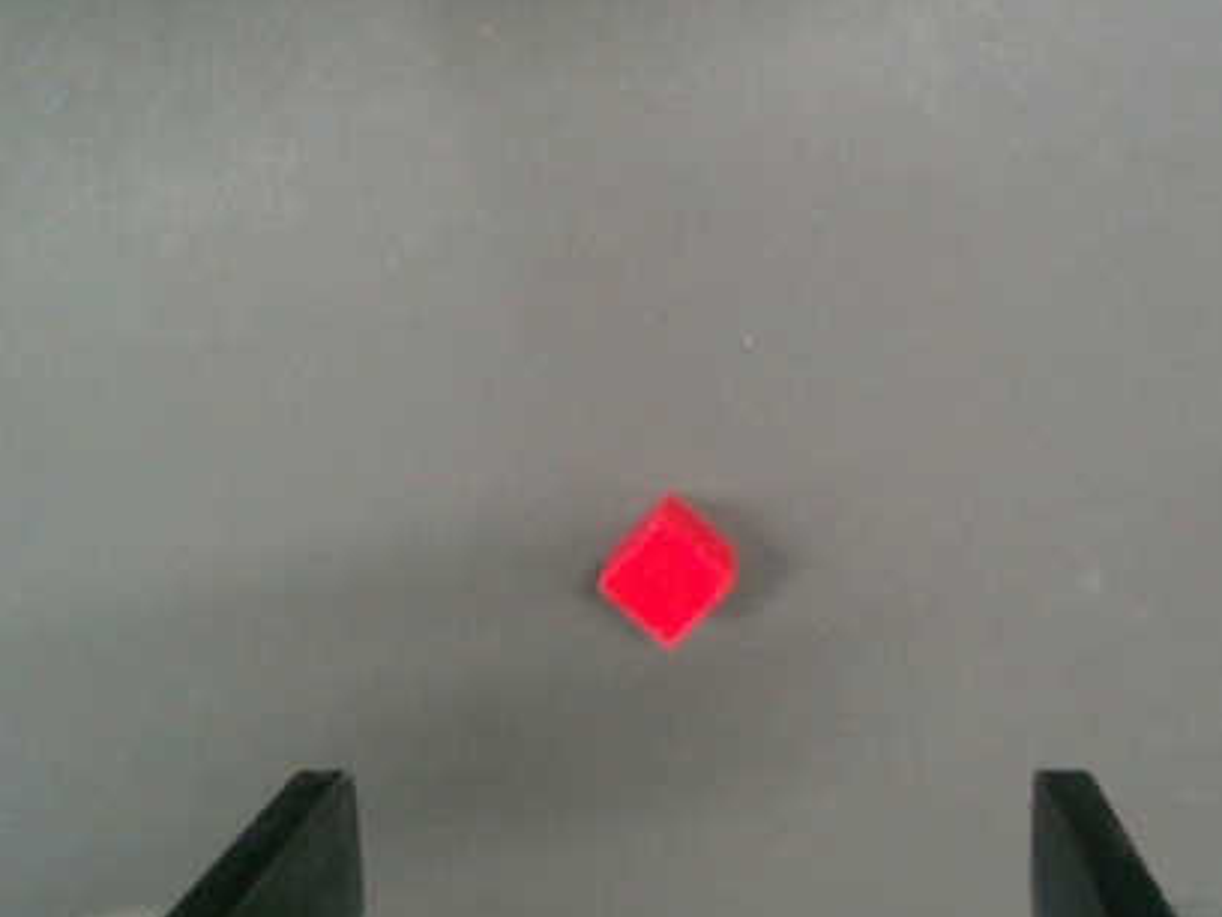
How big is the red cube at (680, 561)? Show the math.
Physical size ≈ 4.4 cm
Endpoints: (629, 618), (709, 529)
Size in pixels = √((709 − 629)² + (618 − 529)²) = 120 px
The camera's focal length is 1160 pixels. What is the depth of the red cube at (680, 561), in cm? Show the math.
Distance = focal length × physical size ÷ size in pixels = 1160 × 4.4 ÷ 120 = 42.5 cm
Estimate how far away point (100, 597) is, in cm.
44.9
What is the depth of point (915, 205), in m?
0.427
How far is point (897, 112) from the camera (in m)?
0.422
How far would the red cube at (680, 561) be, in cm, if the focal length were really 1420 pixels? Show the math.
Distance = focal length × physical size ÷ size in pixels = 1420 × 4.4 ÷ 120 = 52.1 cm
